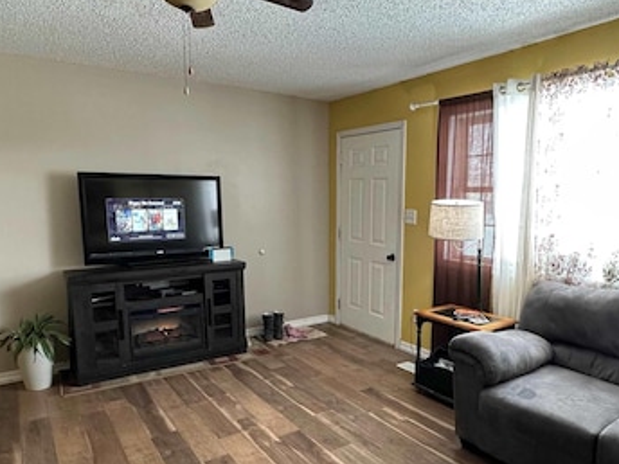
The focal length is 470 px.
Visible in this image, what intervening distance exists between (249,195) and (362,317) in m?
1.71

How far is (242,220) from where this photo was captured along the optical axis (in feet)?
15.6

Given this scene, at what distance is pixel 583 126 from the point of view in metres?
2.80

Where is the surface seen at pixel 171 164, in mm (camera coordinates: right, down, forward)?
(-1210, -583, 4333)

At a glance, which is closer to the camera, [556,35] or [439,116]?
[556,35]

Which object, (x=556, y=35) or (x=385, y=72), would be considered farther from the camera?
(x=385, y=72)

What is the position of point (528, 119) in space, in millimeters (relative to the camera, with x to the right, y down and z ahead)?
(1496, -751, 3126)

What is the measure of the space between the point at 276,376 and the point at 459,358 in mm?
1675

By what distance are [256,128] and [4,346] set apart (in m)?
2.84

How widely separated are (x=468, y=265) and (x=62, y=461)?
2969 millimetres

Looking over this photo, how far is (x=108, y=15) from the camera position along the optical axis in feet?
9.39

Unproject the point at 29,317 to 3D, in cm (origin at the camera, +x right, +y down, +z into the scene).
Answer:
(-218, 69, 378)

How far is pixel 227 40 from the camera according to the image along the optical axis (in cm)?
326

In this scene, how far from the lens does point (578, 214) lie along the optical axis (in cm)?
281

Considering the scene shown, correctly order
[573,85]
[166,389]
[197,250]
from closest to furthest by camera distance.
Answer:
1. [573,85]
2. [166,389]
3. [197,250]

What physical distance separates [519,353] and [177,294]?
8.96ft

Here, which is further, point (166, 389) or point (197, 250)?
point (197, 250)

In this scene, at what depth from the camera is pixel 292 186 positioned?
5.05m

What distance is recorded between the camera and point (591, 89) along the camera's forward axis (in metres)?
2.77

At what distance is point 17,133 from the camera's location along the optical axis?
12.2 feet

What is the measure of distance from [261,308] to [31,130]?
99.7 inches

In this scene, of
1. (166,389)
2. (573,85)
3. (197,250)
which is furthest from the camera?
(197,250)

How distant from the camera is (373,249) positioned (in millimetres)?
4621
